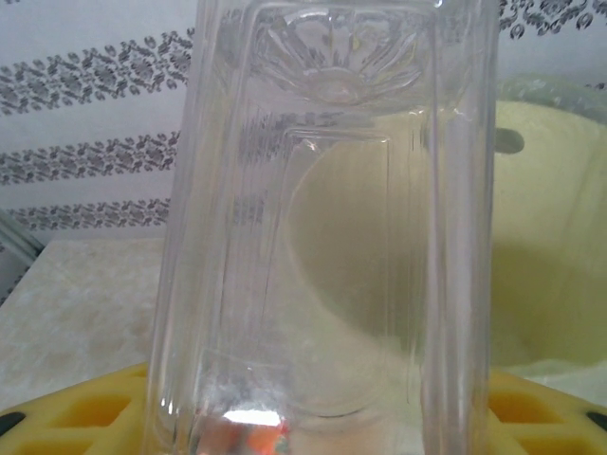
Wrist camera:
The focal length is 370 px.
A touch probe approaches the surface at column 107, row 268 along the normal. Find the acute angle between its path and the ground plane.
90 degrees
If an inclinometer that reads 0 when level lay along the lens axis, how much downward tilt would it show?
46 degrees
